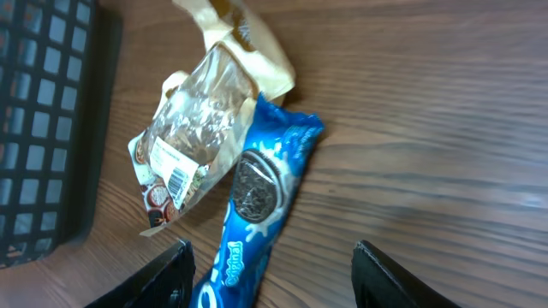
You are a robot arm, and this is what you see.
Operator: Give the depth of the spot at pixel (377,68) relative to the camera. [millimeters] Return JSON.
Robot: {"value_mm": 190}
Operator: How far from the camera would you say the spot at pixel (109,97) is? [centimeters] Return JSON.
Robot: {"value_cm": 37.7}
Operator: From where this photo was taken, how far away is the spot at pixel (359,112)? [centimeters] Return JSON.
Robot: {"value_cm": 19.2}
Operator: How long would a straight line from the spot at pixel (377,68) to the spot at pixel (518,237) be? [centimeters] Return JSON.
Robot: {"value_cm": 12.4}
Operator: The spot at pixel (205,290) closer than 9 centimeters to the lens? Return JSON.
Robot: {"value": false}
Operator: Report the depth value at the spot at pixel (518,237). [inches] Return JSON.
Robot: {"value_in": 5.5}
